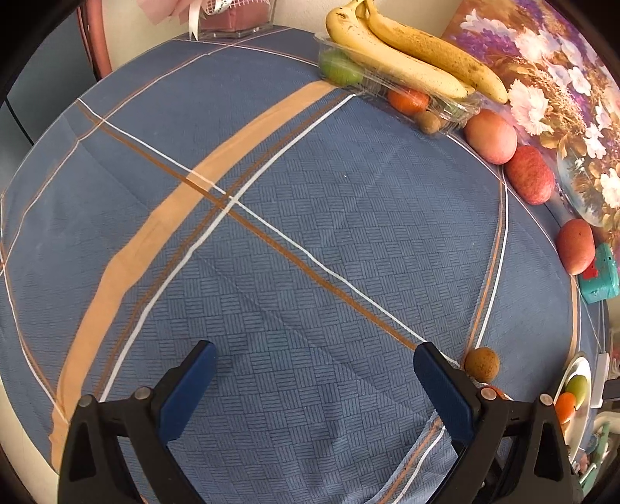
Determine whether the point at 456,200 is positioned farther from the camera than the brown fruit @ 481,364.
Yes.

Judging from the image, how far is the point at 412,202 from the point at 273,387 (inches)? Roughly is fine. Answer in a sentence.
distance from the point at 412,202 to the point at 273,387 is roughly 6 inches

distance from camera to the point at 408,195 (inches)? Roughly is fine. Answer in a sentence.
The point at 408,195 appears at a camera distance of 6 inches.

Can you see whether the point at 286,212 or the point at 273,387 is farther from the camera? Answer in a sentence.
Ranking the point at 286,212 and the point at 273,387 by depth, the farther comes out as the point at 286,212.

